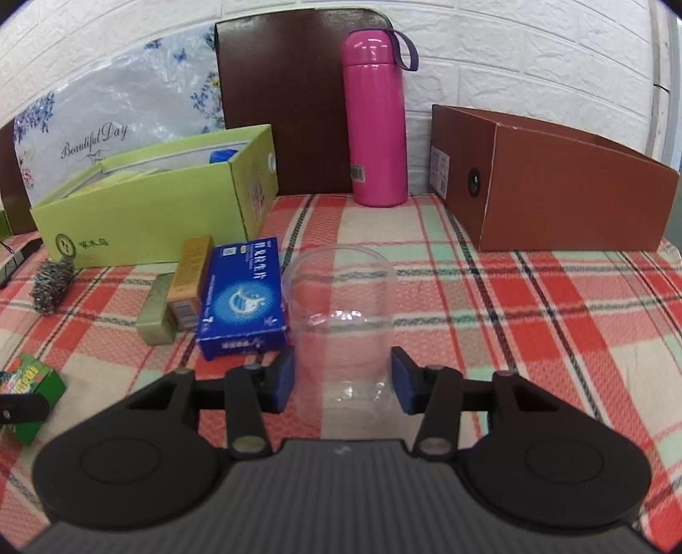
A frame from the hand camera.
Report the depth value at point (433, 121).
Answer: About 34.4 cm
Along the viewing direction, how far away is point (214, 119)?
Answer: About 34.7 cm
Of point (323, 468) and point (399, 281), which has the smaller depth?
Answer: Point (323, 468)
